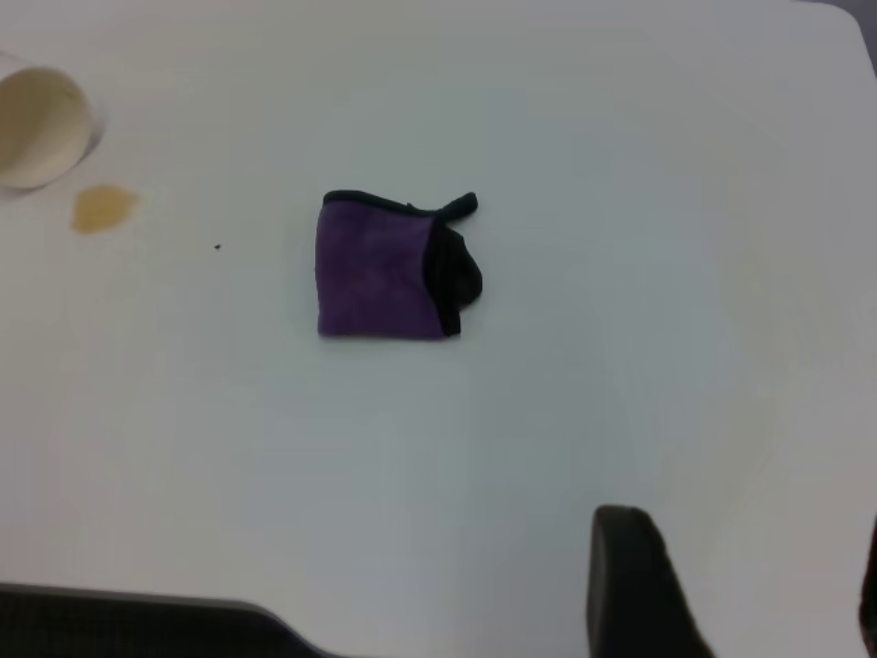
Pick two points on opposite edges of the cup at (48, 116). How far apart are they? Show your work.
Real size: about 8.1 cm
Opposite edges: (48, 67), (48, 181)
Size in the image = 181 - 67 = 114 px
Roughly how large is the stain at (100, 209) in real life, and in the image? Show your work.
Real size: about 4.0 cm
Opposite edges: (74, 209), (132, 209)
Size in the image = 132 - 74 = 58 px
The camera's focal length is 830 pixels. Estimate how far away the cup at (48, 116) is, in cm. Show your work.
Distance from the camera = focal length * real size / size in the image = 830 * 8.1 / 114 = 59.0 cm
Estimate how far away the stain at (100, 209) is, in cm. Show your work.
Distance from the camera = focal length * real size / size in the image = 830 * 4.0 / 58 = 57.2 cm
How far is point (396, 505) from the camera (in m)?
0.496
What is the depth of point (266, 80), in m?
0.684
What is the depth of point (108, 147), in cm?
63.9
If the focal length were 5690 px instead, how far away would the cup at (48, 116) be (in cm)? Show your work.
Distance from the camera = focal length * real size / size in the image = 5690 * 8.1 / 114 = 404.3 cm
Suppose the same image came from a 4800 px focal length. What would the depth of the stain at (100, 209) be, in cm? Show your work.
Distance from the camera = focal length * real size / size in the image = 4800 * 4.0 / 58 = 331.0 cm
